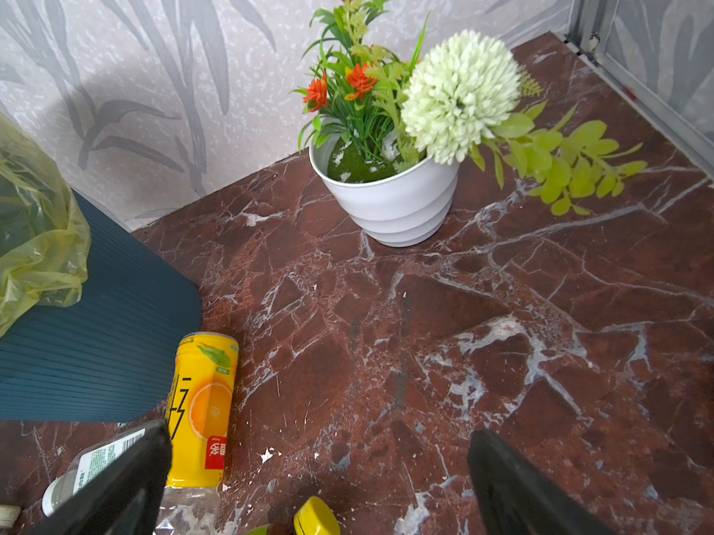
### Which way, right or left in the image, would the yellow bottle @ (206, 361) be shoved if the white barcode label @ (96, 459) were pushed straight into it?
Right

### If the frame stays fixed, which way must the picture move to put the yellow bottle @ (206, 361) in the centre, left or right?
Right

